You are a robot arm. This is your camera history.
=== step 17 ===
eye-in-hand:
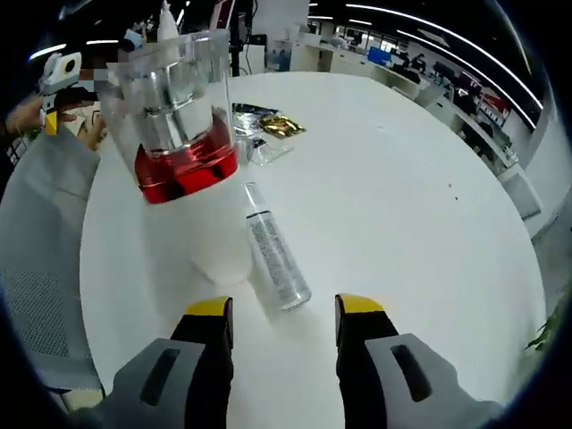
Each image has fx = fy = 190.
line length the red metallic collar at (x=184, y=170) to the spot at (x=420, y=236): 25 centimetres.
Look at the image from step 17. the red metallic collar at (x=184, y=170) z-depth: 5 centimetres.
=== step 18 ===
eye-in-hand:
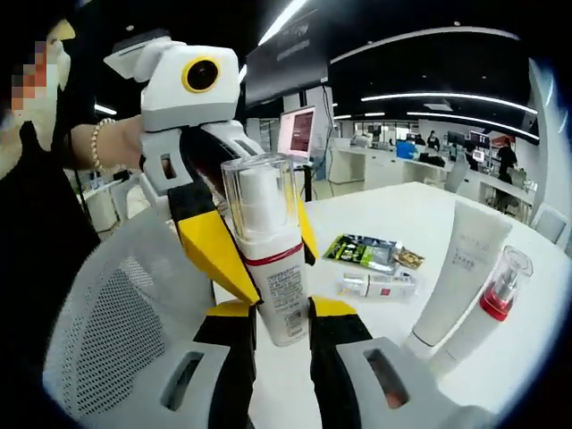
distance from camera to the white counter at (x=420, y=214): 52 centimetres.
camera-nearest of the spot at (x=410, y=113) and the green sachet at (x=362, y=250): The green sachet at (x=362, y=250).
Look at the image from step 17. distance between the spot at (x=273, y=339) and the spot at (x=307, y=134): 29 centimetres.
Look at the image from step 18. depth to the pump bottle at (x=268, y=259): 8 centimetres.
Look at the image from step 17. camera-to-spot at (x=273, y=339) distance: 13 centimetres.
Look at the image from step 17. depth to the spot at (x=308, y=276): 16 centimetres.
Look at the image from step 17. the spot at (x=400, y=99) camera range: 58 centimetres.
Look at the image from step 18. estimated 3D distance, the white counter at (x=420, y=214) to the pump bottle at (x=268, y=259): 65 centimetres.
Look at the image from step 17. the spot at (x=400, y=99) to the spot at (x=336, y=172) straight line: 69 centimetres.
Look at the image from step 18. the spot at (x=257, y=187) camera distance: 7 centimetres.
